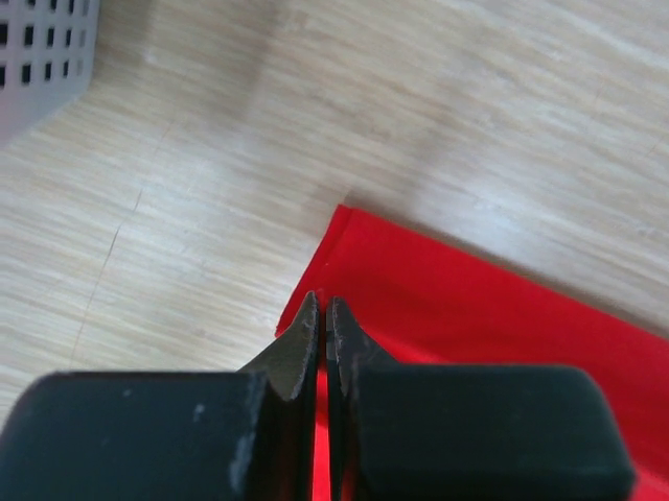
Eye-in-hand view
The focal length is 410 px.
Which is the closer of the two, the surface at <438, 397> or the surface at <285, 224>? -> The surface at <438, 397>.
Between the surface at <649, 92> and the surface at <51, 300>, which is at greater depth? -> The surface at <51, 300>.
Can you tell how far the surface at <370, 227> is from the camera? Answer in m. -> 0.195 meters.
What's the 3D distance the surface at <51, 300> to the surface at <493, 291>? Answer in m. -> 0.235 meters.
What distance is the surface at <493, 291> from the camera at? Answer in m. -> 0.203 meters.
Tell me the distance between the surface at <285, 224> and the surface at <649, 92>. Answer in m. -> 0.168 meters.
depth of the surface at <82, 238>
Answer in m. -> 0.208 meters.
